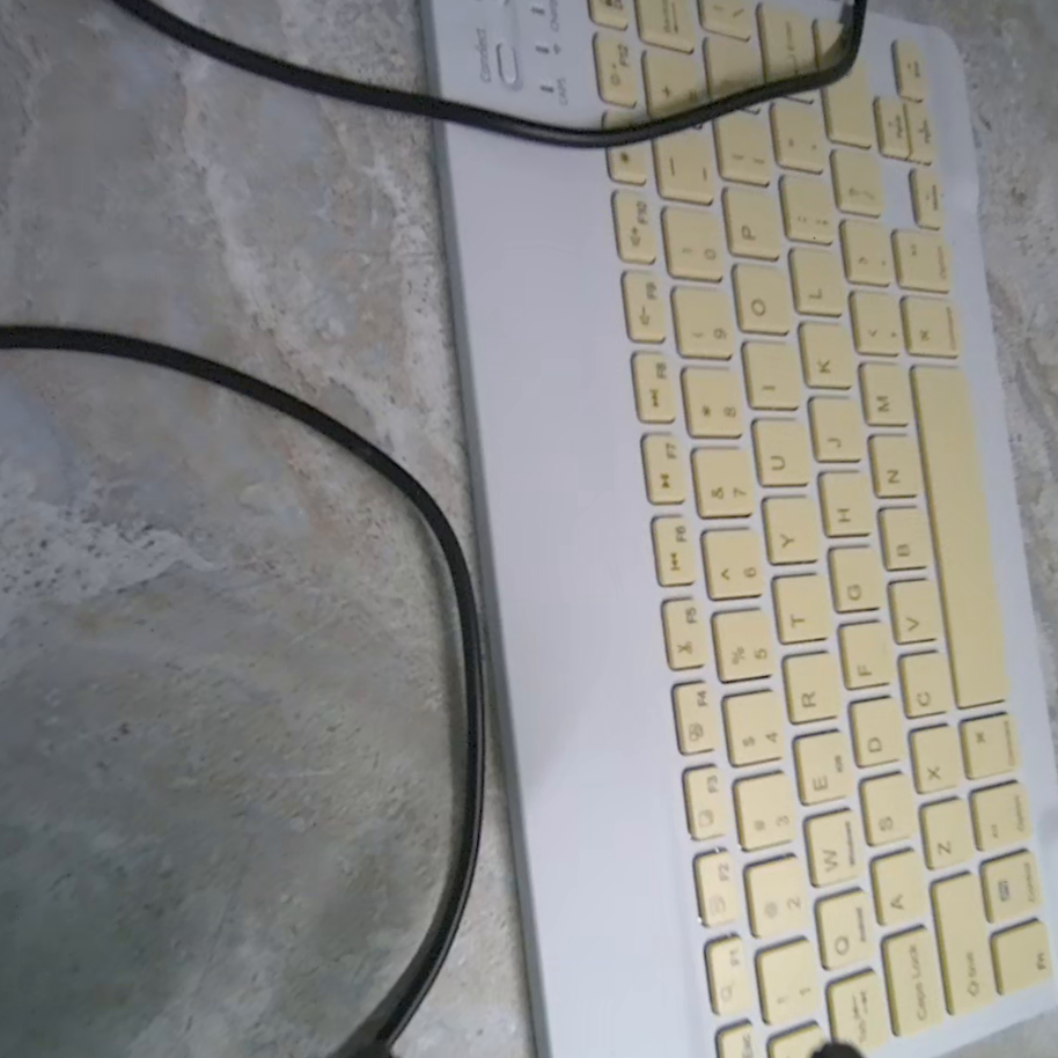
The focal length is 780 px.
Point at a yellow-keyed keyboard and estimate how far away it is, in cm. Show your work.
Pixel: (780, 279)
Endpoints: (754, 110), (886, 1043)
Span in pixels = √((886 − 754)² + (1043 − 110)²) = 942 px
True span ≈ 20.9 cm
Depth = focal length × true span / span in pixels = 780 × 20.9 / 942 = 17.3 cm
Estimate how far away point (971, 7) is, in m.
0.225
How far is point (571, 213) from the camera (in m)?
0.166
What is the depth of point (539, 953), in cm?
14.9
